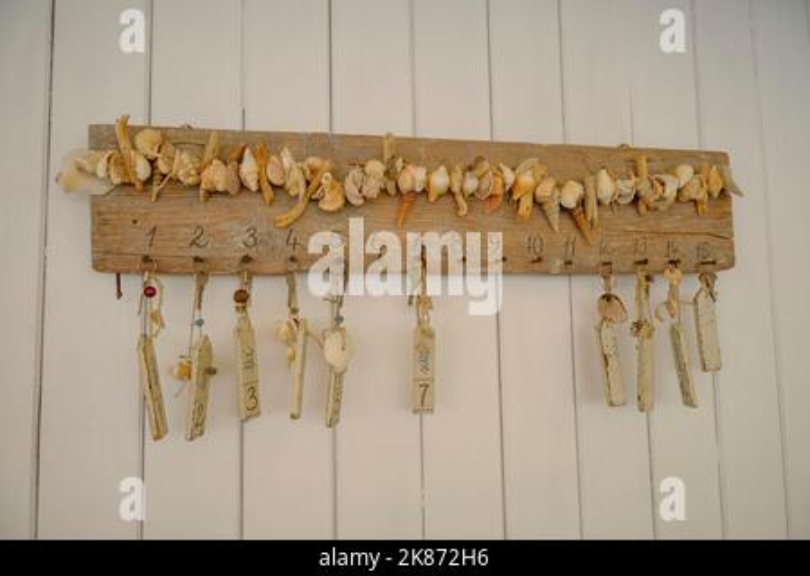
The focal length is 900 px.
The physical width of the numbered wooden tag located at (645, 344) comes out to 2.5 centimeters.
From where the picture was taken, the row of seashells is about 118.4 centimeters away.
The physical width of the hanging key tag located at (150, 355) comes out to 2.0 centimeters.
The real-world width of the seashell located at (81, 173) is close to 5.9 centimeters.
